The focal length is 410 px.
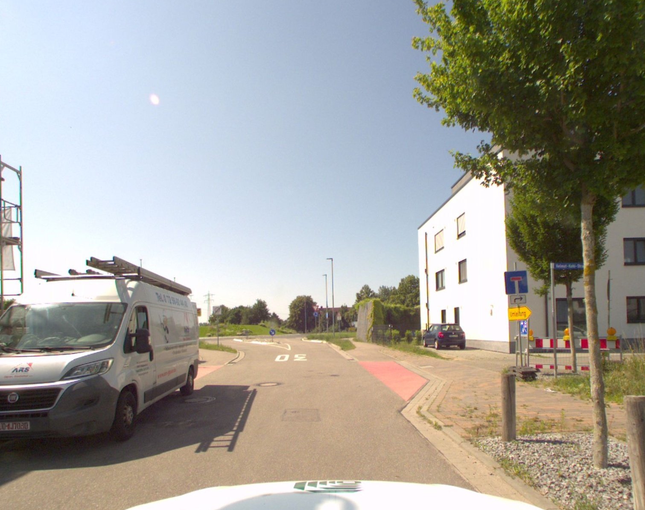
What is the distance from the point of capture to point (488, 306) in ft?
73.0

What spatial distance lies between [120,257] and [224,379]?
6808 mm

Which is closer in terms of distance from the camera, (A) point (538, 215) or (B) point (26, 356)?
(A) point (538, 215)

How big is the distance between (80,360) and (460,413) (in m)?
5.72

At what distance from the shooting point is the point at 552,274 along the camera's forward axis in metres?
11.4

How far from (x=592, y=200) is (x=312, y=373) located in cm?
1012

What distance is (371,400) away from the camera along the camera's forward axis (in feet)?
26.8

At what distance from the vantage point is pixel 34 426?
455 centimetres

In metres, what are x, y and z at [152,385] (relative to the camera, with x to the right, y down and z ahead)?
(-2.84, 2.14, 6.62)

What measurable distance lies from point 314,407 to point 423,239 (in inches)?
1164

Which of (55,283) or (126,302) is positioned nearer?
(126,302)

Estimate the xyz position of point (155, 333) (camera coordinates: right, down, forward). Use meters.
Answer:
(-2.92, 1.36, 7.07)

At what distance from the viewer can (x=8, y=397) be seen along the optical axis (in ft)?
15.6

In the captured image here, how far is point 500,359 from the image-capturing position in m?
16.2

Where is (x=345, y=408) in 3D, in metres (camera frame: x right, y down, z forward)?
(0.41, 2.78, 7.22)

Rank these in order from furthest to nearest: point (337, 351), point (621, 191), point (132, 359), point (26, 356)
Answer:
point (337, 351) → point (132, 359) → point (26, 356) → point (621, 191)

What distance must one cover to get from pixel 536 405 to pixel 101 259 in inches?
297

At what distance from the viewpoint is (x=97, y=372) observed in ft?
16.5

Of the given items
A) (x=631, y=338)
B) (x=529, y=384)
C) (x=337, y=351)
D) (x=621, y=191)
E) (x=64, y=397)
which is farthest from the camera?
(x=337, y=351)

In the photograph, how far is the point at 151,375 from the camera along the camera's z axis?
6636 mm

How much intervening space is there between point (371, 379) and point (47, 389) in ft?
26.7

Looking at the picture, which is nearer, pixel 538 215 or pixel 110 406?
pixel 538 215

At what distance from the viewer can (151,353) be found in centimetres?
671
